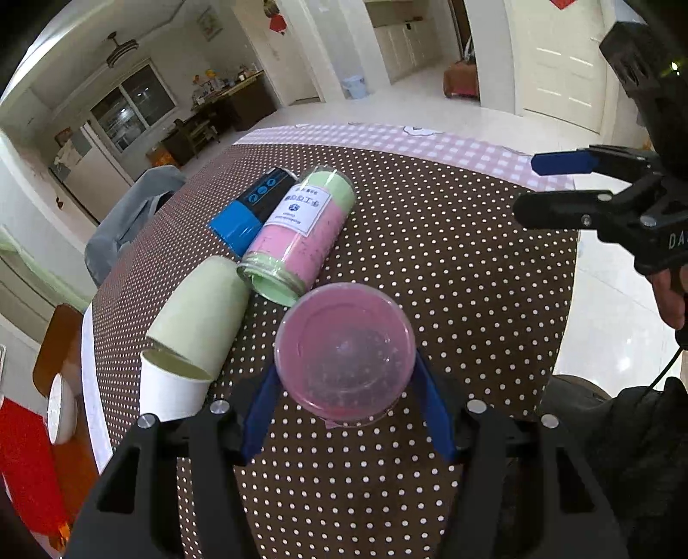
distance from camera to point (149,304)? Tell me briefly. Estimated at 341 mm.
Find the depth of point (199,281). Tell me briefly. Around 207 mm.
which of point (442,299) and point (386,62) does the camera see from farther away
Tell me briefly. The more distant is point (386,62).
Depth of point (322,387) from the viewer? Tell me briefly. Estimated at 98 mm.
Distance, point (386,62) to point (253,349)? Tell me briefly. About 3667 mm, straight-line.
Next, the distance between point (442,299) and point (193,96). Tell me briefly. Straight line: 5305 mm.
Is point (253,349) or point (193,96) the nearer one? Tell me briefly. Point (253,349) is nearer the lens.
